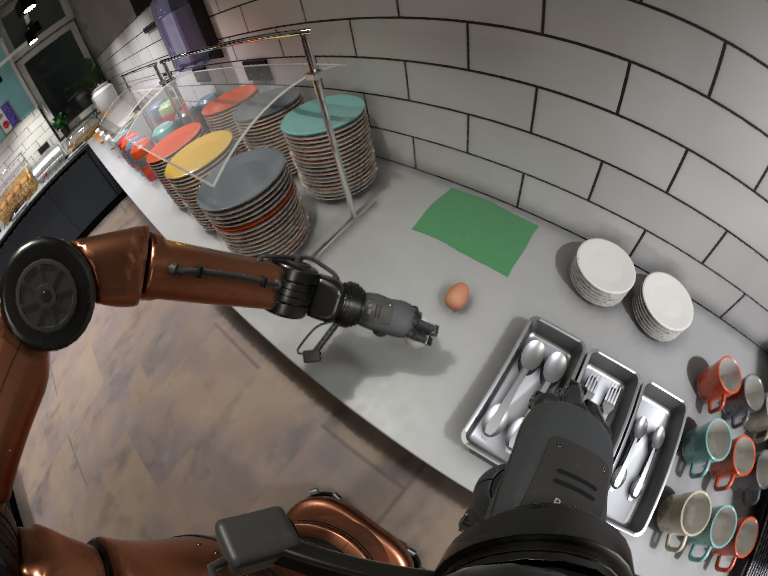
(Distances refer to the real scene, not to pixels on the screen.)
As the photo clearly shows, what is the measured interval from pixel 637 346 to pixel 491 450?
14.33 inches

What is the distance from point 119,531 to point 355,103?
2319 mm

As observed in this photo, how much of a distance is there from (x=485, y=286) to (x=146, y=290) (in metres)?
0.575

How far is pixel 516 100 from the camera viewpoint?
1.762 ft

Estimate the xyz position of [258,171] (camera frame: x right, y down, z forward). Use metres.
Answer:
(-0.270, -0.251, 0.643)

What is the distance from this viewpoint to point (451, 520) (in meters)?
1.051

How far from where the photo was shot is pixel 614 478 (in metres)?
0.385

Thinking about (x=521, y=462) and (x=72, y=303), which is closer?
(x=521, y=462)

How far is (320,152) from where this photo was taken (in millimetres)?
707

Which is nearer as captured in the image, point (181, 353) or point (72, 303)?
point (72, 303)

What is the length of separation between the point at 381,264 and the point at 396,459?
920mm

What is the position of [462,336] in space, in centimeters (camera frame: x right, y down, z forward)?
(14.4, 8.9, 58.7)

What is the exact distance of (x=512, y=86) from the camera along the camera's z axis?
51.8 centimetres

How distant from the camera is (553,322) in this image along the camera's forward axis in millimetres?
573

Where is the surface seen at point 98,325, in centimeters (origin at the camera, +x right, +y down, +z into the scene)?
(-223.0, 29.3, 187.5)

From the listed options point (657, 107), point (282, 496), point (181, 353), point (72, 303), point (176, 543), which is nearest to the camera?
point (72, 303)

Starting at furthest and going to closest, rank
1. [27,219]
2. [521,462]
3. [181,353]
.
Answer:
[27,219] → [181,353] → [521,462]

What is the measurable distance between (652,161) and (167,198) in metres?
1.452

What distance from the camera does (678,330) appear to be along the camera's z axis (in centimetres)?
45.0

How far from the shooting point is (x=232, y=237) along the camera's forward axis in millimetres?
641

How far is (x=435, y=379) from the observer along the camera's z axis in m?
0.550

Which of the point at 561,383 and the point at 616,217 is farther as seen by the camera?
the point at 616,217

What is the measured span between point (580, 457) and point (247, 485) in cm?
154.4
